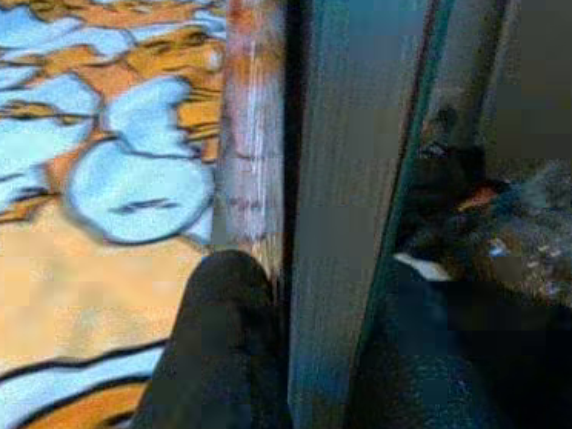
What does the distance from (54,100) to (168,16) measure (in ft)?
1.01

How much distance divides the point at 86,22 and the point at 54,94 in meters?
0.26

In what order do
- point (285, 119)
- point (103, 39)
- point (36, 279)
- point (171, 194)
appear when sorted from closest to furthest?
point (285, 119)
point (36, 279)
point (171, 194)
point (103, 39)

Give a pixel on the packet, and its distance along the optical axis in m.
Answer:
(351, 94), 0.058 m

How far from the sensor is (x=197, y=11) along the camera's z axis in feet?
2.90

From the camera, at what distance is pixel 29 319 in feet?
1.08

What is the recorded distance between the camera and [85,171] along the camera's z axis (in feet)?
1.53

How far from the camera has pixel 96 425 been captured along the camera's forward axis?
27.5 cm

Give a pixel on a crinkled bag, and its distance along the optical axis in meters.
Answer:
[528, 234], 0.939 meters

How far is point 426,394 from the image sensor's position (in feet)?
0.21

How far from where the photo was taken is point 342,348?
0.07 m

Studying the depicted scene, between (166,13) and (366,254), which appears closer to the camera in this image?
(366,254)

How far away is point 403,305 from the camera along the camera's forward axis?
7.5 centimetres

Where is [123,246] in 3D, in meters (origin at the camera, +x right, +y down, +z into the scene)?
(-0.102, 0.020, 0.386)

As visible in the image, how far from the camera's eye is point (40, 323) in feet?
1.07

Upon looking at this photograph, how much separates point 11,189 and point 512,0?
1022mm

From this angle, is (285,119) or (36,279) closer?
(285,119)

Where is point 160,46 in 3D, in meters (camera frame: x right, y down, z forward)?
(-0.148, -0.198, 0.731)
